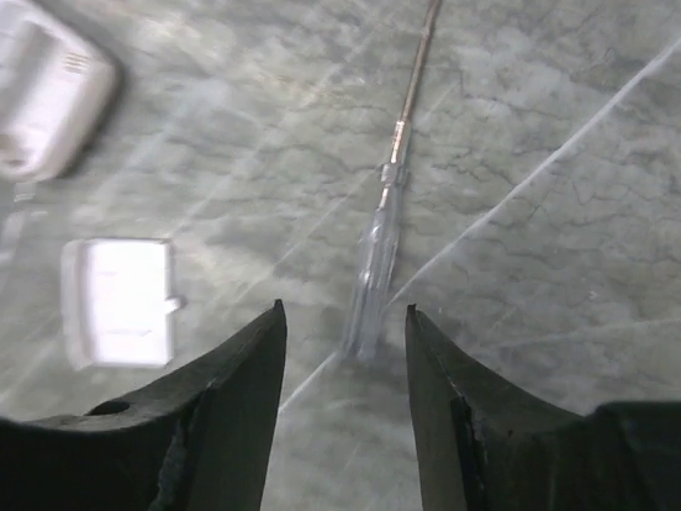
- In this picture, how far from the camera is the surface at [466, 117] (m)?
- About 0.170 metres.
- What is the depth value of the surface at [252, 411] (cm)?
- About 10.9 centimetres.
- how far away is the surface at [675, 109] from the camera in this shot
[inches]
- 6.4 inches.
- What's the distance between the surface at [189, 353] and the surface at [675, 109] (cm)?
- Close to 19.9 centimetres.
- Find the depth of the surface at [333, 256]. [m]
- It's 0.181 metres away.
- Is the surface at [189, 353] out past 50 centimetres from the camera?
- Nope.
